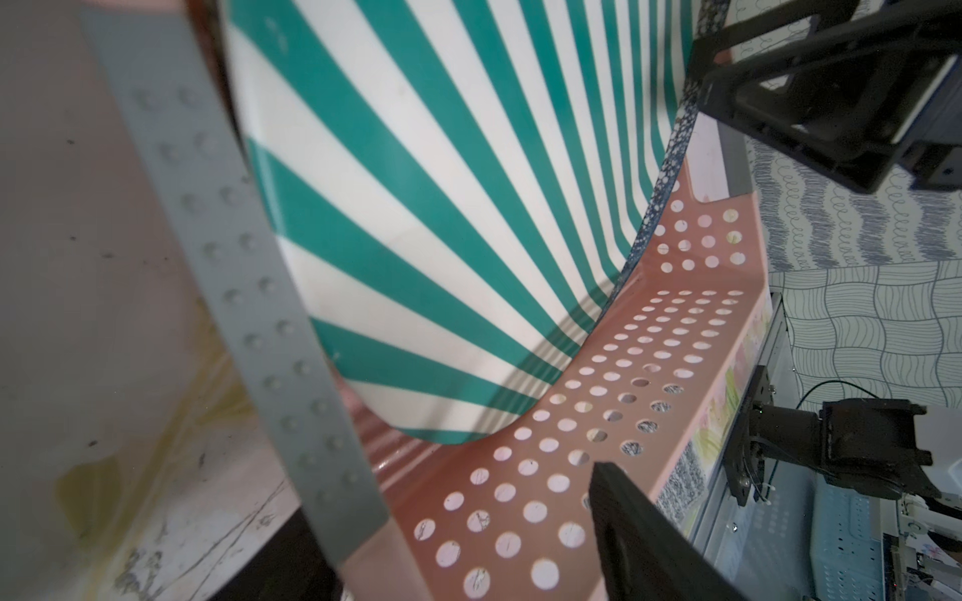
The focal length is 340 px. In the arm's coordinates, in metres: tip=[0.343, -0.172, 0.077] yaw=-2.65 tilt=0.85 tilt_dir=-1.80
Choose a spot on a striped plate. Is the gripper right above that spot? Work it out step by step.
Striped plate: pixel (456, 132)
Where the gripper would land: (388, 435)
Gap right in the picture: about -0.011 m (as if seen from straight overhead; perspective puts the point's pixel right of the landing spot)
Gap up in the picture: about 0.091 m
Picture right, in the arm's axes = (cos(yaw), sin(yaw)) = (cos(-2.65), sin(-2.65)) = (-0.882, -0.472)
Picture up, in the arm's axes = (-sin(yaw), cos(yaw)) = (0.472, -0.882)
Move = gap right * picture right + gap up * picture up = -0.011 * (-0.882, -0.472) + 0.091 * (0.472, -0.882) = (0.053, -0.075) m
New position = tip + move = (0.343, -0.172) + (0.053, -0.075) = (0.396, -0.247) m
Distance to move = sqrt(0.053^2 + (-0.075)^2) = 0.092 m
Lined up (within 0.02 m)? 0.092 >= 0.02, so no
